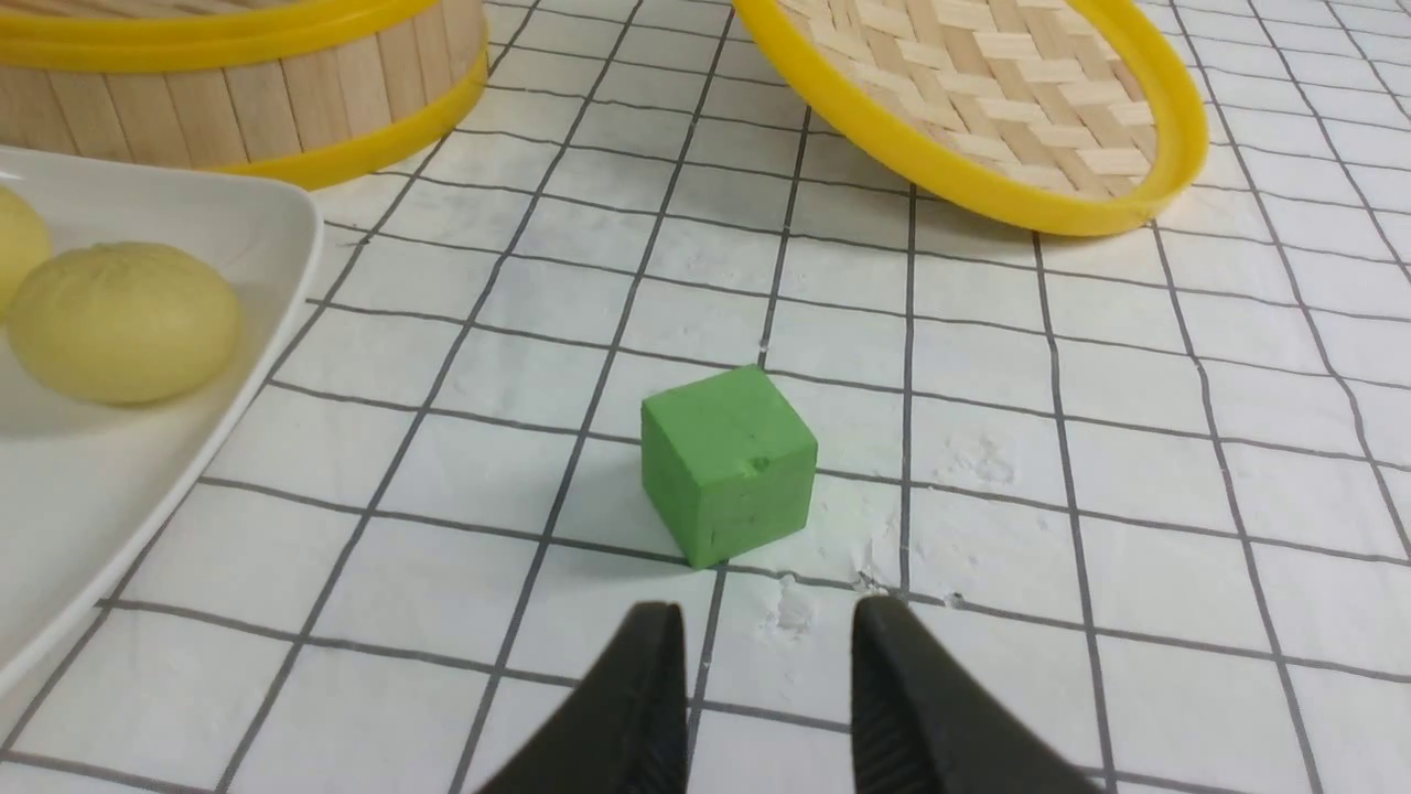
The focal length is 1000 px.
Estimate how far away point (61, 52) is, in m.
0.32
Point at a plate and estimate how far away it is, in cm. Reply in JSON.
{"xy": [265, 221], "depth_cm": 32.9}
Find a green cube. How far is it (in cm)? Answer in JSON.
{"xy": [728, 463], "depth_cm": 24.6}
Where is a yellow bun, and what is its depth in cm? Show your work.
Location: (125, 321)
Endpoints: (124, 242), (124, 406)
Size in the image = 406 − 242 = 164 px
Actual size ≈ 4.5 cm
Distance from the camera = focal length × actual size / size in the image = 1000 × 4.5 / 164 = 27.4 cm
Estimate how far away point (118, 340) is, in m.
0.26
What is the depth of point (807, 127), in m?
0.43
